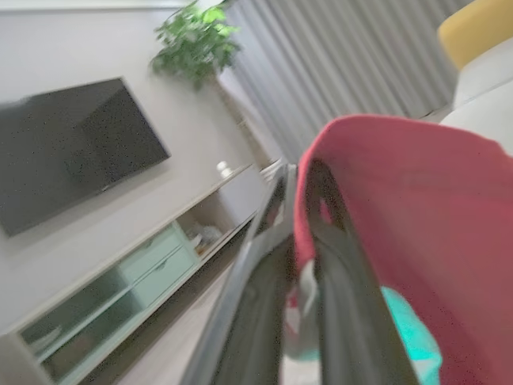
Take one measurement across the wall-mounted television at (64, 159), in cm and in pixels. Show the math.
True size ≈ 68.7 cm
Edges: (32, 97), (84, 198)
Apparent size = sqrt((84 - 32)^2 + (198 - 97)^2) = 114 px
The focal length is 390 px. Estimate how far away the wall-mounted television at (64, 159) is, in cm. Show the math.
Distance from the camera = focal length * true size / apparent size = 390 * 68.7 / 114 = 235.0 cm
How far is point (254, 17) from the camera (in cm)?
392.6
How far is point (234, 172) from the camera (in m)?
3.335
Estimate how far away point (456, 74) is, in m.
3.341
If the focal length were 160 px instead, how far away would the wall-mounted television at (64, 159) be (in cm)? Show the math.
Distance from the camera = focal length * true size / apparent size = 160 * 68.7 / 114 = 96.4 cm
